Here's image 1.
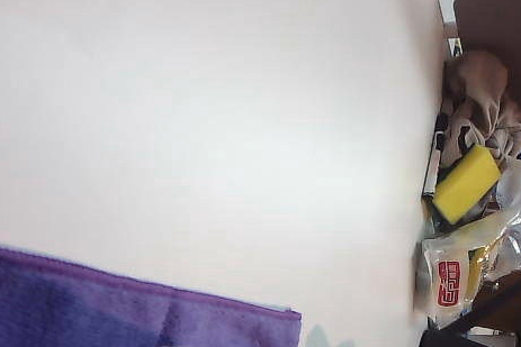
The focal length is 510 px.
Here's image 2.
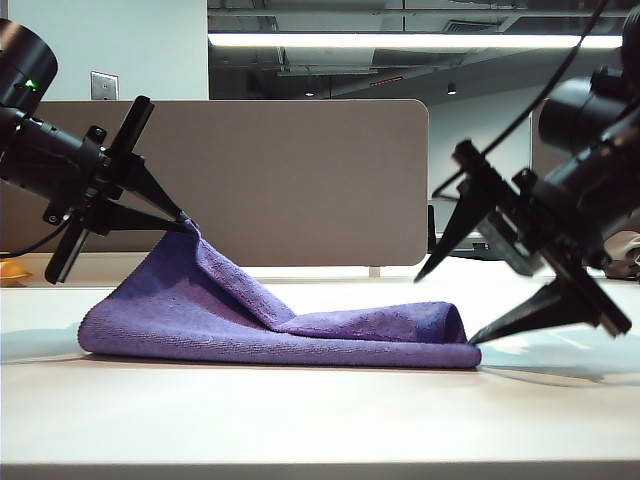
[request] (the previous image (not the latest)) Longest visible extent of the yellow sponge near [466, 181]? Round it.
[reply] 11 centimetres
